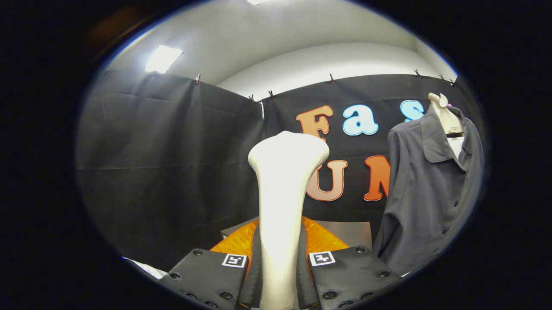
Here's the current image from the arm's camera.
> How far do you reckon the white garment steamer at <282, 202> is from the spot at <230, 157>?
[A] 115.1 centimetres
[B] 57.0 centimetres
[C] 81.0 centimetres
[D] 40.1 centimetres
[C] 81.0 centimetres
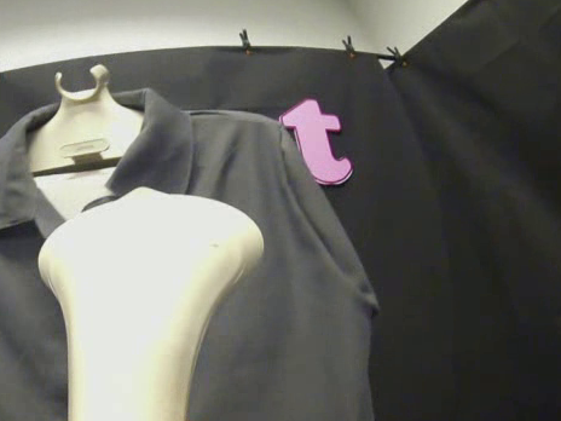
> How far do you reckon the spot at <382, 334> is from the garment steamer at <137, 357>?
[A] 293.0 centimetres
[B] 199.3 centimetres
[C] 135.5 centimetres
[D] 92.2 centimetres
[D] 92.2 centimetres
